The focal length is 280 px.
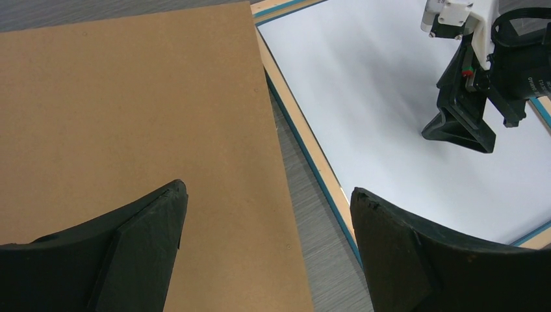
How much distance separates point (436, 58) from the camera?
400mm

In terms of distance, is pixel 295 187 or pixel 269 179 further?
pixel 295 187

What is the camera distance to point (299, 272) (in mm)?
303

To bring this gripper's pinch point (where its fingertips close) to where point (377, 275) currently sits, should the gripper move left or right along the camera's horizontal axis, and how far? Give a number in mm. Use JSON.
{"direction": "right", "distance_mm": 44}

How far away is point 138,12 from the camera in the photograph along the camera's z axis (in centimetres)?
38.4

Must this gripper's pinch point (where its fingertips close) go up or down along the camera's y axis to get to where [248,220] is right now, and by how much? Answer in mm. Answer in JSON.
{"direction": "down", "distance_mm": 50}

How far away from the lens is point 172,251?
126 mm

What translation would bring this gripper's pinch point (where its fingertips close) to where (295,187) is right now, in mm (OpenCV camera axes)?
(28, 19, 191)

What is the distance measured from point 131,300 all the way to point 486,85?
0.30 metres

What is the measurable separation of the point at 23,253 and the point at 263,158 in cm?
26.4

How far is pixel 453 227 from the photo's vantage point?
13.43 inches

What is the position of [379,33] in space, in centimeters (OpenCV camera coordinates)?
(15.0, -17.8, 40.2)

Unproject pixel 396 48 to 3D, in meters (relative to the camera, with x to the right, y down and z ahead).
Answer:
(0.173, -0.155, 0.399)

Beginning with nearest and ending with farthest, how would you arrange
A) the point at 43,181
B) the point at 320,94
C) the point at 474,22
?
the point at 474,22
the point at 43,181
the point at 320,94

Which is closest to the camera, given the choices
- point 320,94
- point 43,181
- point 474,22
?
point 474,22

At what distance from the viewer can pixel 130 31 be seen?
1.047 ft

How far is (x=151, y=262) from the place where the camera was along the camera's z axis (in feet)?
0.34

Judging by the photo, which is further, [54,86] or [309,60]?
[309,60]

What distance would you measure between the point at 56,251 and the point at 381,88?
392 millimetres

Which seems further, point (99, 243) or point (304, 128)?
point (304, 128)

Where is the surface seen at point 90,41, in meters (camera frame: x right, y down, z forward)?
(-0.208, -0.130, 0.313)

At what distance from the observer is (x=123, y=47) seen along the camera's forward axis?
1.038ft

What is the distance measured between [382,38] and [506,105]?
19.8 cm

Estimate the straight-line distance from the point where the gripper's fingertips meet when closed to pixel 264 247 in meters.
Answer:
0.17

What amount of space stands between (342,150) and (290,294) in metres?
0.18

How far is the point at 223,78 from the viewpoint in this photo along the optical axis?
0.32m

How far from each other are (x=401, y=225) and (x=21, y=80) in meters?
0.39
